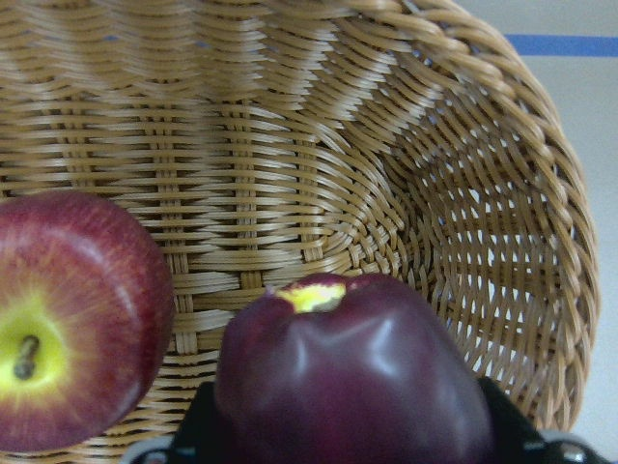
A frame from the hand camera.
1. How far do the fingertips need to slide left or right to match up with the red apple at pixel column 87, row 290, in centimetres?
Looks like 7.2 cm left.
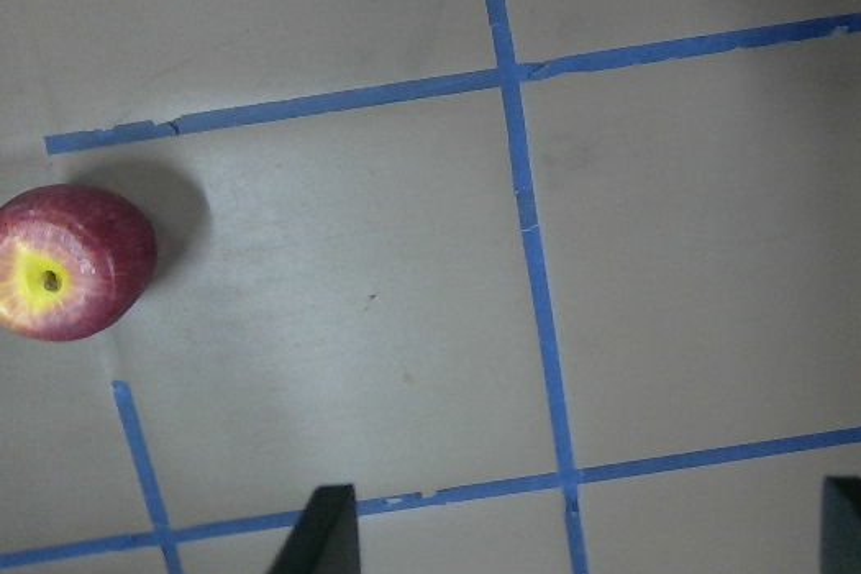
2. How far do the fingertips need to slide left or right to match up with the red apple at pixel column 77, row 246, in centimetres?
Looks like 22.3 cm left.
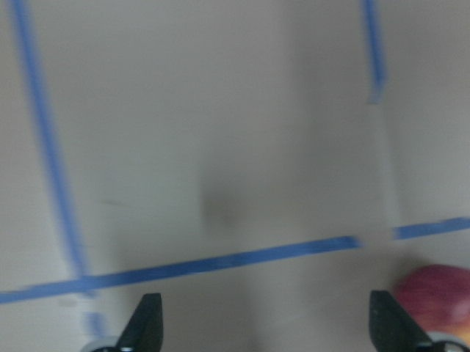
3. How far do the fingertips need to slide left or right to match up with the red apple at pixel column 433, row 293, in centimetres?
Looks like 12.9 cm right.
